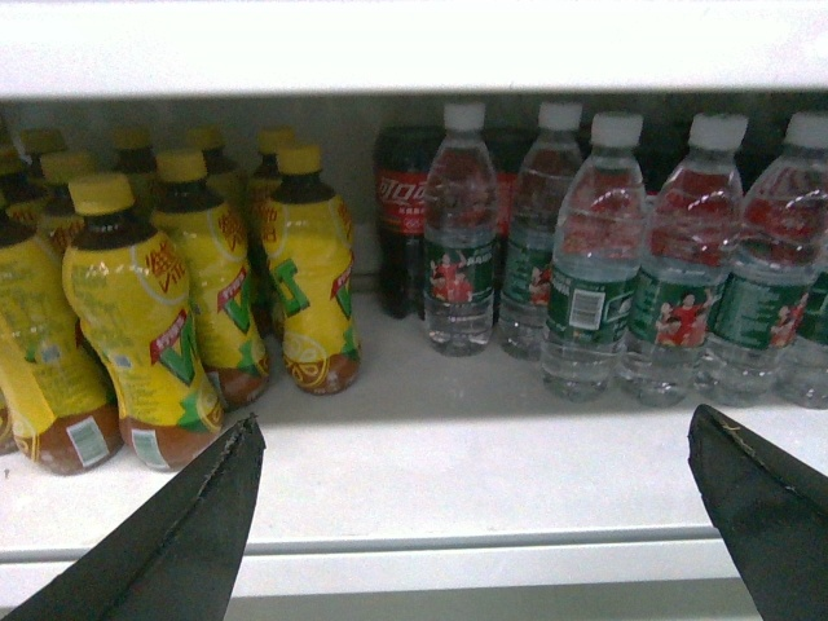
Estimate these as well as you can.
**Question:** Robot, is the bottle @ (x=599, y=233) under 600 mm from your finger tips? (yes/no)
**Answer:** yes

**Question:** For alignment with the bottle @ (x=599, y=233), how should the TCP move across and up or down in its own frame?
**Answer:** right 113 mm; down 58 mm

